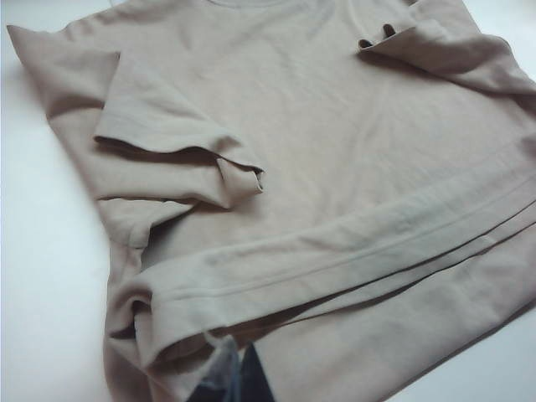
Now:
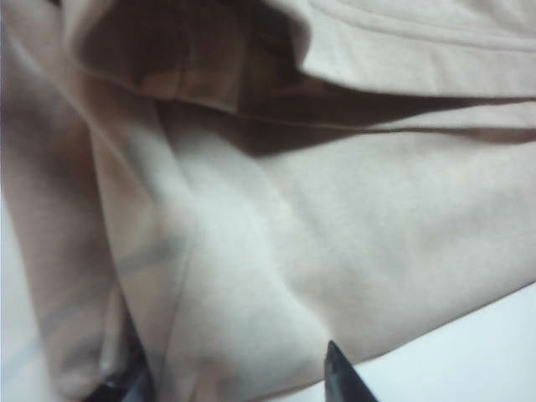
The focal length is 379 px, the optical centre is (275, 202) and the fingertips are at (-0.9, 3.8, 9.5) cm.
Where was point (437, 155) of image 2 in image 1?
[321, 328]
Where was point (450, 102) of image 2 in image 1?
[320, 299]
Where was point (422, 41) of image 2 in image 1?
[292, 279]
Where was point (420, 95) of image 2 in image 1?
[298, 304]
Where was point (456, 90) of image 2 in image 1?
[319, 294]
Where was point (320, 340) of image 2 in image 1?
out of view
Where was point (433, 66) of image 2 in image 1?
[303, 287]
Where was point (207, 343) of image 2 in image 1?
out of view
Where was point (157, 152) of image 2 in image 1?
[174, 381]
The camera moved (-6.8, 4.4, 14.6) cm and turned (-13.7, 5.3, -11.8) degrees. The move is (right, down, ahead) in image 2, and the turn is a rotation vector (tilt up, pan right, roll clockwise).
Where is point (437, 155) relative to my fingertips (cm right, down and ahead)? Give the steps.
Match in image 1: (321, 328)
Lens distortion: small
With the camera's turn undone = (321, 328) rotated by (13.7, -5.3, 11.8) degrees = (268, 236)
Disparity in x = 268 - 437 = -169 px
Pixels from centre = 268 - 275 = -7 px
Depth = (focal length * move right - pixels from centre * move ahead) / disparity = (379 * (-6.8) - (-7) * 14.6) / (-169) = (-2577.2 - (-102.2)) / (-169) = -2475 / (-169) = 14.6 cm
Right of the camera = (x - centre x) * depth / focal length = (437 - 275) * 14.6 / 379 = 6.2 cm
Down from the camera = (y - centre y) * depth / focal length = (155 - 202) * 14.6 / 379 = -1.8 cm
Offset = (right, down, depth) - fingertips = (6.2, -1.8, 14.6) - (-0.9, 3.8, 9.5) = (7.1, -5.6, 5.1) cm
Is that point where the fingertips would close? no
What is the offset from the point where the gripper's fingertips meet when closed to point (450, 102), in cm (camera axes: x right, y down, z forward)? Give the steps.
Match in image 1: (320, 299)
Lens distortion: small
With the camera's turn undone = (320, 299) rotated by (13.7, -5.3, 11.8) degrees = (273, 210)
Disparity in x = 273 - 450 = -177 px
Pixels from centre = 273 - 275 = -2 px
Depth = (focal length * move right - pixels from centre * move ahead) / disparity = (379 * (-6.8) - (-2) * 14.6) / (-177) = (-2577.2 - (-29.2)) / (-177) = -2548 / (-177) = 14.4 cm
Right of the camera = (x - centre x) * depth / focal length = (450 - 275) * 14.4 / 379 = 6.6 cm
Down from the camera = (y - centre y) * depth / focal length = (102 - 202) * 14.4 / 379 = -3.8 cm
Offset = (right, down, depth) - fingertips = (6.6, -3.8, 14.4) - (-0.9, 3.8, 9.5) = (7.5, -7.6, 4.9) cm
Is that point where the fingertips would close? no
